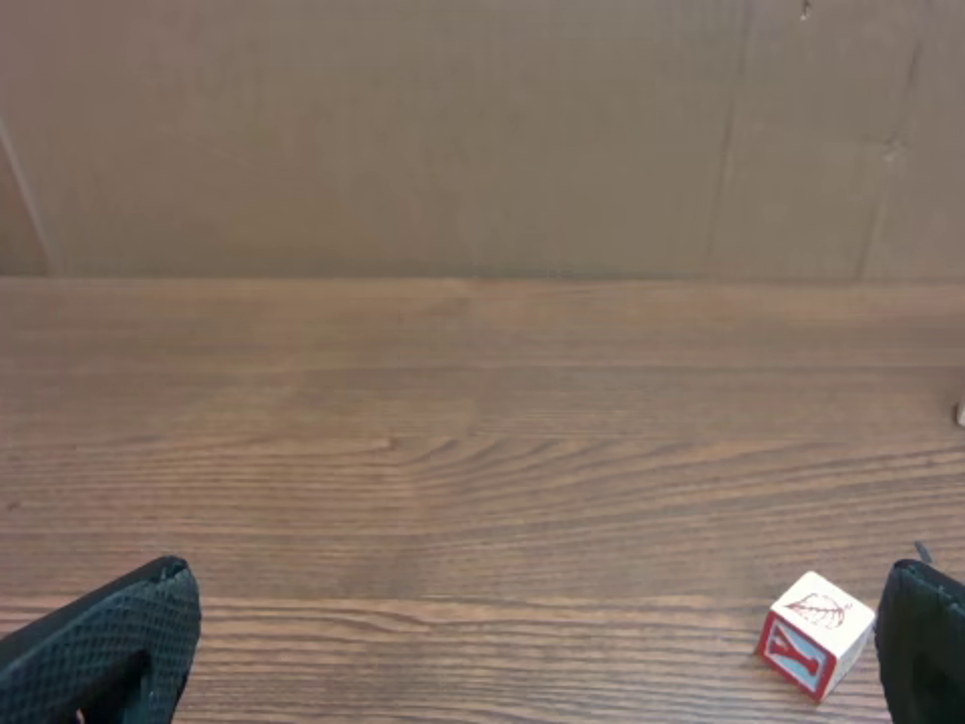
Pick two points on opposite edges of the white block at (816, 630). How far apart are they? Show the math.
Physical span: about 4.1 cm
Edges: (784, 675), (844, 592)
Span in the image = sqrt((844 - 784)^2 + (675 - 592)^2) = 102 px
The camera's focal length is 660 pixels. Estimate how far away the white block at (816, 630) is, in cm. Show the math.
Depth = focal length * physical span / span in the image = 660 * 4.1 / 102 = 26.5 cm
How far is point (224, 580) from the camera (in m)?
0.306
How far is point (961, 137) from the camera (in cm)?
55.5
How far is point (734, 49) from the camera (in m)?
0.520
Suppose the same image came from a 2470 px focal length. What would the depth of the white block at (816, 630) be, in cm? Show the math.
Depth = focal length * physical span / span in the image = 2470 * 4.1 / 102 = 99.3 cm
